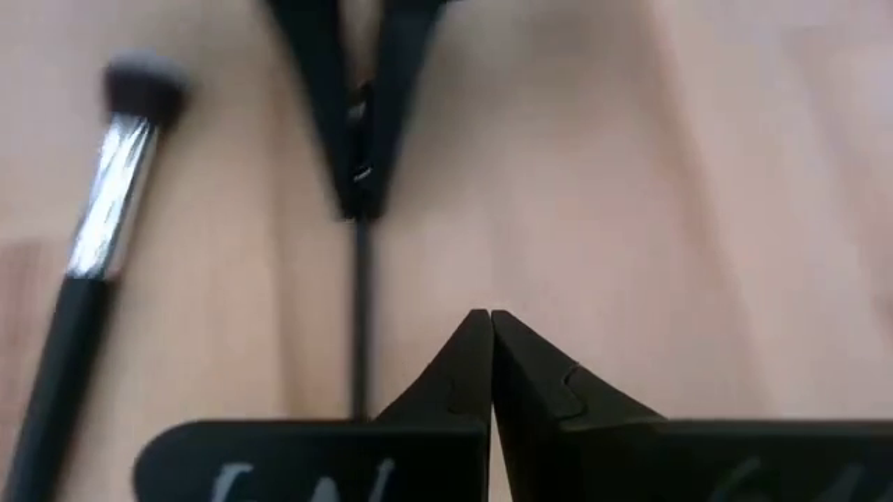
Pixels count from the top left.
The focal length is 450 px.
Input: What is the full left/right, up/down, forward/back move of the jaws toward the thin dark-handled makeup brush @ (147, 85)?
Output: left: 104 mm, up: 58 mm and forward: 50 mm
